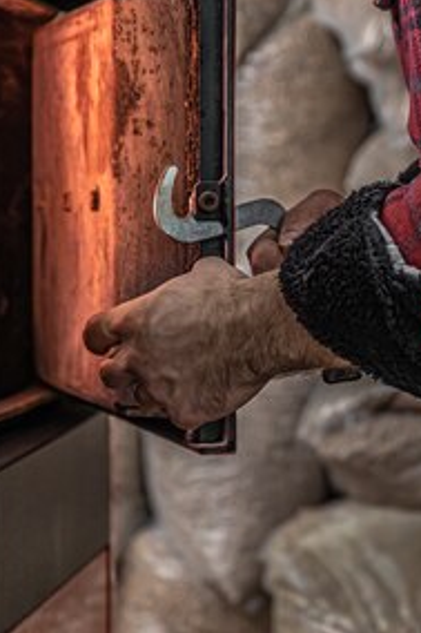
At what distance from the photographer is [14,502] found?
4.62ft

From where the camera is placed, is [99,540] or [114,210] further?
[99,540]

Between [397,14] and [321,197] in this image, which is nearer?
[397,14]

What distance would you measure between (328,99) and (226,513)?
0.62m

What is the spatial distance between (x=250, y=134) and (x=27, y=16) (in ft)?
2.90

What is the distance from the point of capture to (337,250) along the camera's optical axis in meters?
1.11

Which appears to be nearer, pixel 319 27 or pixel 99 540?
pixel 99 540

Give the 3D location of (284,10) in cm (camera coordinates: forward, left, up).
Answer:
(250, -11, 45)

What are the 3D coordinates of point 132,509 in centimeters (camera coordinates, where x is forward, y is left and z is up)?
(264, 12, -29)

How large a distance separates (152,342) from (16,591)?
1.02ft

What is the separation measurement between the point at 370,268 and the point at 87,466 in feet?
2.36

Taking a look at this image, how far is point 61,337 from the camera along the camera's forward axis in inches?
61.0

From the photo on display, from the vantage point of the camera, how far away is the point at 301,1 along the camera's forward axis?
2492mm

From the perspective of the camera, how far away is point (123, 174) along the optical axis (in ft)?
4.48

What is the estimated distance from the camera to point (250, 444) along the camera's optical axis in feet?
8.25

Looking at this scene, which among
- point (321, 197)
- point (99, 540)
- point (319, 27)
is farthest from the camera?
point (319, 27)

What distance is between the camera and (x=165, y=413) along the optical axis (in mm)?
1262

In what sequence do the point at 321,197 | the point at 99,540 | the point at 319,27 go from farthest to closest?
the point at 319,27, the point at 99,540, the point at 321,197

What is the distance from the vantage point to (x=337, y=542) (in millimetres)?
2433

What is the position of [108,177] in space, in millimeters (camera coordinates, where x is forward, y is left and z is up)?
(1399, 83, 113)

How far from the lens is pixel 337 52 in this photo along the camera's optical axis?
2480mm

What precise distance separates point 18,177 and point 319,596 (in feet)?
3.11

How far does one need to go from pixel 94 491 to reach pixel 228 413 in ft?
1.89
